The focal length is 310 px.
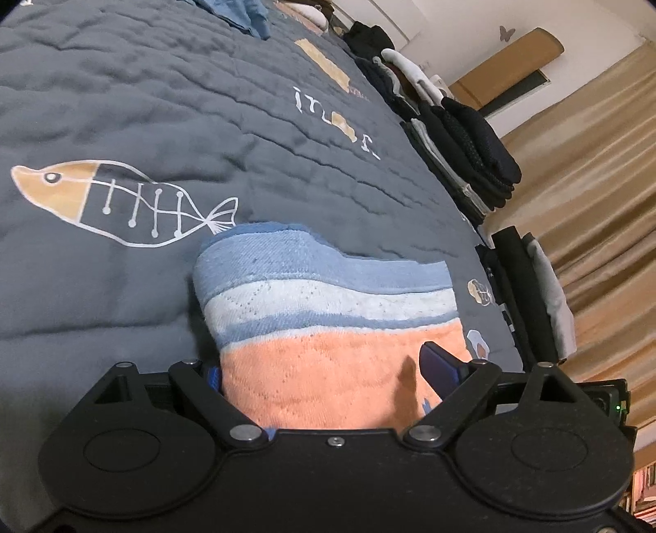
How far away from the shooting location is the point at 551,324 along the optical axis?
531 mm

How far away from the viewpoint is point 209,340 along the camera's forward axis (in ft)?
0.407

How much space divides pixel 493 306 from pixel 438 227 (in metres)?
0.195

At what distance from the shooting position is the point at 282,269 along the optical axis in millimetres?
107

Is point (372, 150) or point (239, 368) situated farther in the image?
point (372, 150)

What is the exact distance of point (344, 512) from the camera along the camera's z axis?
40 mm

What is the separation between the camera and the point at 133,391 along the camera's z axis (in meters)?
0.068

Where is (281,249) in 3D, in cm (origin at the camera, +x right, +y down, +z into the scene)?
(-2.0, -0.8, 11.1)

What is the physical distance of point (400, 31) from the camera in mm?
1343

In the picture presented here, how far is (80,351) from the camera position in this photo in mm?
78

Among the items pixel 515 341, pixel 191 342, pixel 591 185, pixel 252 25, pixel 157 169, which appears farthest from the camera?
pixel 591 185

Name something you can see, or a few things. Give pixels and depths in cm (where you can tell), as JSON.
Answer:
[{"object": "folded striped towel", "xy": [328, 311]}, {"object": "printed fish motif", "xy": [119, 204], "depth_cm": 11.5}, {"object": "grey quilted bed", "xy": [122, 122], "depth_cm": 13.2}]

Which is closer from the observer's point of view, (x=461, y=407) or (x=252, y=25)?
(x=461, y=407)

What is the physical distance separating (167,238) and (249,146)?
0.395 feet

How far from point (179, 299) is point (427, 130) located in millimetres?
892

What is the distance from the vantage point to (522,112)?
146.5 cm

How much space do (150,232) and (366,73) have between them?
1.169 metres

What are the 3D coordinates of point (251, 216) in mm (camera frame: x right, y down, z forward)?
(-54, -35, 187)
